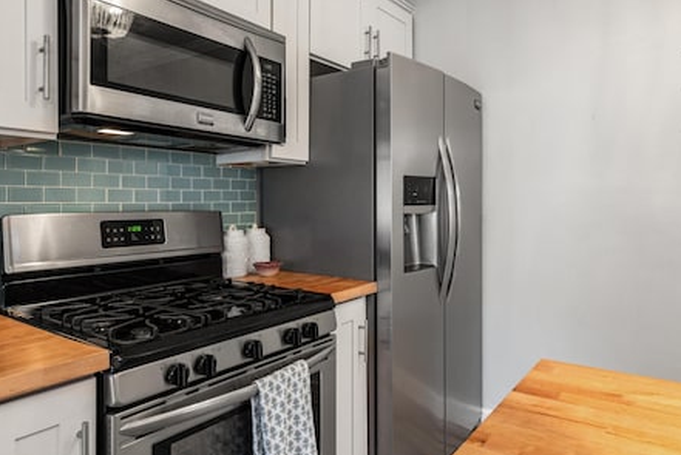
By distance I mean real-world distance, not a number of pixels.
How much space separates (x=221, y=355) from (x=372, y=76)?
1.25 meters

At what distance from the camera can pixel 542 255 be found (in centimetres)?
267

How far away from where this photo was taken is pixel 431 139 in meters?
2.26

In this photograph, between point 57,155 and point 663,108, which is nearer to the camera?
point 57,155

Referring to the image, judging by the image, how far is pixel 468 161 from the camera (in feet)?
8.55

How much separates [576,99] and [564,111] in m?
0.08

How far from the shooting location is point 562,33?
2588mm

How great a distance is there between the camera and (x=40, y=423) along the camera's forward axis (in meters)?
1.07

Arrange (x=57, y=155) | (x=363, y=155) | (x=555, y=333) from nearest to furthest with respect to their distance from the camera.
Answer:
(x=57, y=155) → (x=363, y=155) → (x=555, y=333)

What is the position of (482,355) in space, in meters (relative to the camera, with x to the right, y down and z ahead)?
(0.78, 0.71, 2.85)

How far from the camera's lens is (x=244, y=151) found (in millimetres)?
2110

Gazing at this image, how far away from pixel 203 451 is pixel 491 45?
2.44m

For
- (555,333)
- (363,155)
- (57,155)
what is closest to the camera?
(57,155)

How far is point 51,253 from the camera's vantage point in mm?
1644

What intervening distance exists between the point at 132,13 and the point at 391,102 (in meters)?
0.99

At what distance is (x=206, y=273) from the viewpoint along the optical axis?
84.5 inches

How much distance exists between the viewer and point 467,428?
8.62 ft

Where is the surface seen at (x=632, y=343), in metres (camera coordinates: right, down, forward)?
(1.39, 0.55, 2.46)

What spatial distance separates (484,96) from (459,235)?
89 cm

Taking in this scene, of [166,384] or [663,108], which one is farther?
[663,108]

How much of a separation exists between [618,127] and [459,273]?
1.04 metres

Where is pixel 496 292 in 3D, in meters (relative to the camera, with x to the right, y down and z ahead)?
(0.85, 0.35, 2.82)

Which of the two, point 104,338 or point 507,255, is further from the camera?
point 507,255
